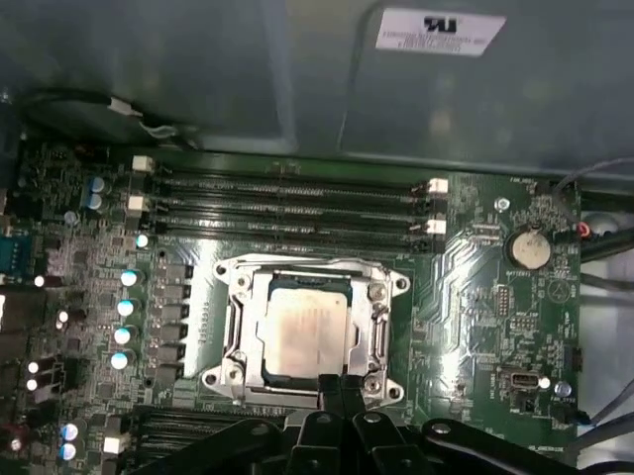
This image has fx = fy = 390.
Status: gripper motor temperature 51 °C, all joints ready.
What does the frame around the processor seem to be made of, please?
Shiny metal
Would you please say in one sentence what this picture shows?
It shows a black gripper reaching toward a processor on a green computer motherboard inside a case.
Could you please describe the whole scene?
A green circuit board sits inside a grey metal case, with a processor held in a metal frame near the middle and long dark slots above and below it. A round coin battery is on the right, cables run along the edges, and a white label is stuck to the case at the top. The black fingers of a gripper reach in from the bottom.
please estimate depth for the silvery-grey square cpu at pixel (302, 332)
19.5 centimetres
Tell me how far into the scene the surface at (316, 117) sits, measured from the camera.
16.3 centimetres
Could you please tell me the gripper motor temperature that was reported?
51 °C
